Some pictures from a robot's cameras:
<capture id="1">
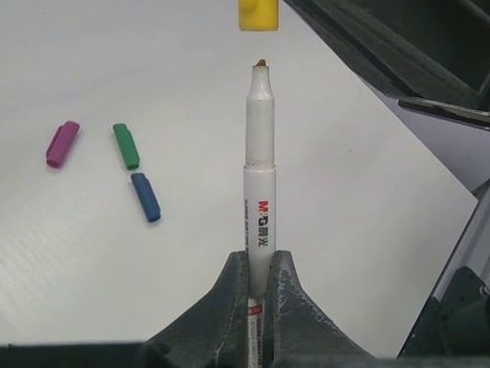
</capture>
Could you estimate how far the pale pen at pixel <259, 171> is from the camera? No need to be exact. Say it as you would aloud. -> five inches
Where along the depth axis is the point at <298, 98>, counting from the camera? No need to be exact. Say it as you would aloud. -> twenty-one inches
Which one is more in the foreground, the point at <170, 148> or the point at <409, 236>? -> the point at <170, 148>
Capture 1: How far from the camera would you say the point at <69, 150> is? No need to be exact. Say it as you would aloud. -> fifteen inches
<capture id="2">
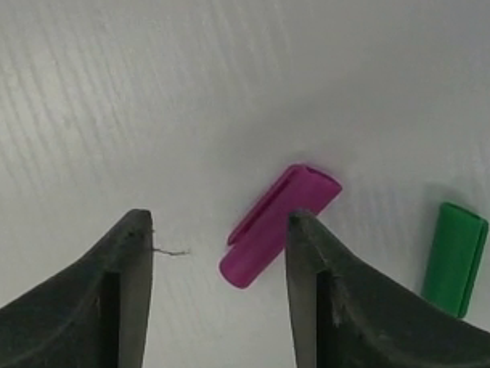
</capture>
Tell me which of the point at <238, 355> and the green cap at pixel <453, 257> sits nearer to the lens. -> the green cap at pixel <453, 257>
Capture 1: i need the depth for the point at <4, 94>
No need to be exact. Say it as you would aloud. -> fifteen inches
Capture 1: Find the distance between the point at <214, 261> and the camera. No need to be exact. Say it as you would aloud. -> fifteen inches
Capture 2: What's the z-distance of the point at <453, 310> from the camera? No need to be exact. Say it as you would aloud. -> seven inches
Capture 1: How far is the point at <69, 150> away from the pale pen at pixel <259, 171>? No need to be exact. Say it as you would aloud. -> eleven inches
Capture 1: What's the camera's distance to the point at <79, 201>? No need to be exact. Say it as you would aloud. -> fourteen inches
